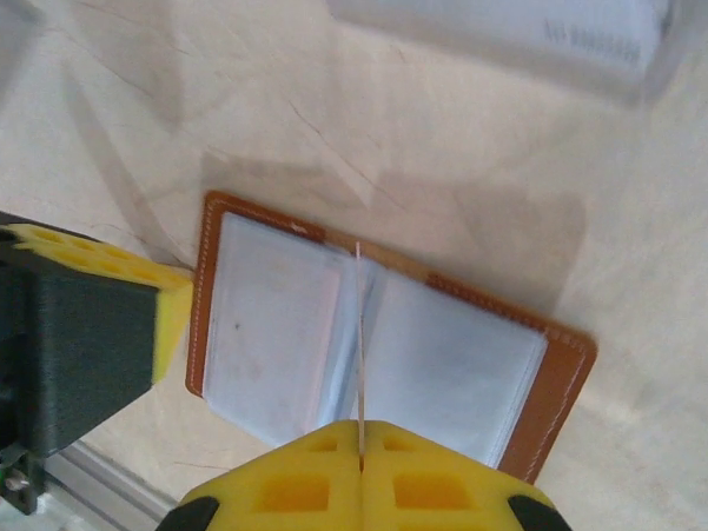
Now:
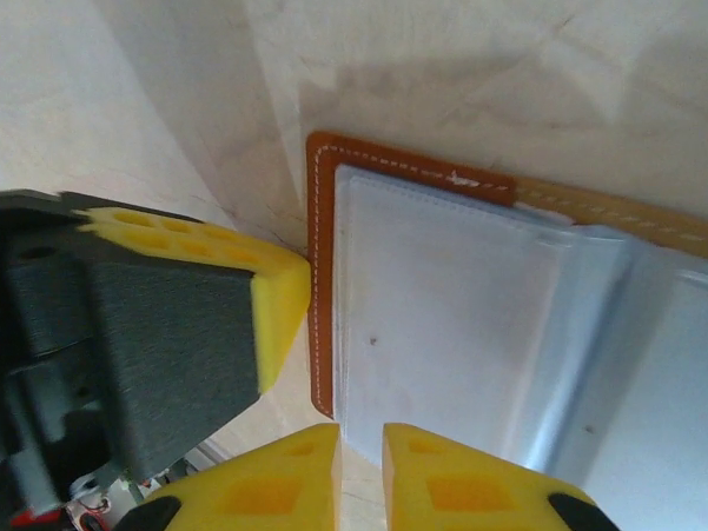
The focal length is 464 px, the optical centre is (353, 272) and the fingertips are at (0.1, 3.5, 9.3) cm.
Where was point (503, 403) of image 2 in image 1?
[313, 366]
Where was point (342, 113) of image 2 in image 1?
[231, 182]
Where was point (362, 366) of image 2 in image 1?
[228, 345]
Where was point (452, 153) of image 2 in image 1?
[295, 212]
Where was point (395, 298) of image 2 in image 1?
[253, 297]
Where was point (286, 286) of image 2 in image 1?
[180, 299]
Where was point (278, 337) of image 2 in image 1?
[171, 337]
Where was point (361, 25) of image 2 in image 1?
[248, 136]
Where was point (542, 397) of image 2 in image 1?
[334, 359]
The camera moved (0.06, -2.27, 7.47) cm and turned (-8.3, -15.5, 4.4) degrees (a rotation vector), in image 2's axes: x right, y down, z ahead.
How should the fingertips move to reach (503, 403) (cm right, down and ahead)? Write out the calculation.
In image 1: (313, 366)
Lens distortion: small
Without the rotation = (313, 366) rotated by (8.3, 15.5, -4.4) degrees = (444, 296)
Shift in y = 296 - 403 = -107 px
Pixels from centre = 296 - 272 = 24 px
Depth = (focal length · move down - pixels from centre · move ahead) / shift = (464 · (-2.27) - 24 · 7.47) / (-107) = (-1053.28 - 179.28) / (-107) = -1232.56 / (-107) = 11.5 cm
Right of the camera = (x - centre x) · depth / focal length = (503 - 353) · 11.5 / 464 = 3.7 cm
Down from the camera = (y - centre y) · depth / focal length = (403 - 272) · 11.5 / 464 = 3.2 cm
Offset = (right, down, depth) - fingertips = (3.7, 3.2, 11.5) - (0.1, 3.5, 9.3) = (3.6, -0.3, 2.2) cm
Between the fingers? no
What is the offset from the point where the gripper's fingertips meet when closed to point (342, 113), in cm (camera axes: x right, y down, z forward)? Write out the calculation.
In image 1: (231, 182)
Lens distortion: small
Without the rotation = (231, 182) rotated by (8.3, 15.5, -4.4) degrees = (348, 119)
Shift in x = 348 - 342 = 6 px, too small to triangulate
Depth by eye ≈ 11.8 cm
Right of the camera = (x - centre x) · depth / focal length = (342 - 353) · 11.8 / 464 = -0.3 cm
Down from the camera = (y - centre y) · depth / focal length = (113 - 272) · 11.8 / 464 = -4.0 cm
Offset = (right, down, depth) - fingertips = (-0.3, -4.0, 11.8) - (0.1, 3.5, 9.3) = (-0.4, -7.5, 2.5) cm
Between the fingers? no
